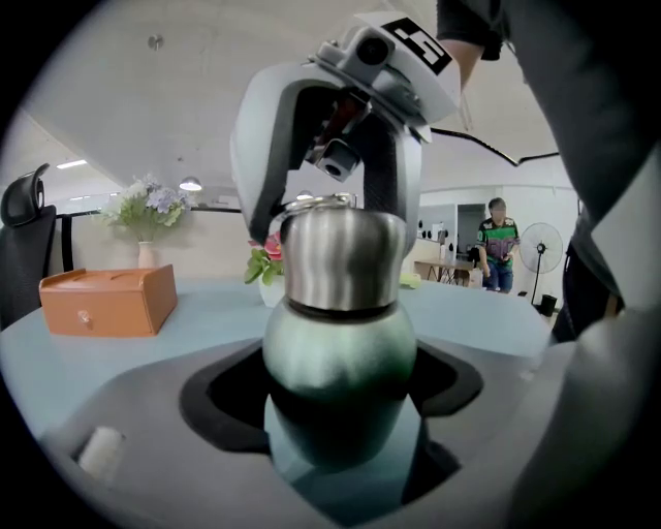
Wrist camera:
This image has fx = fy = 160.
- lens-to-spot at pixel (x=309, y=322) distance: 6.7 cm
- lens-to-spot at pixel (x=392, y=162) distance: 7.4 cm
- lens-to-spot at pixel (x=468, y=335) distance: 18.4 cm
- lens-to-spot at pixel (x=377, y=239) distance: 6.1 cm
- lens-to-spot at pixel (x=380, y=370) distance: 6.3 cm
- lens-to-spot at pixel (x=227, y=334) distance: 18.6 cm
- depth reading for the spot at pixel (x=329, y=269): 6.3 cm
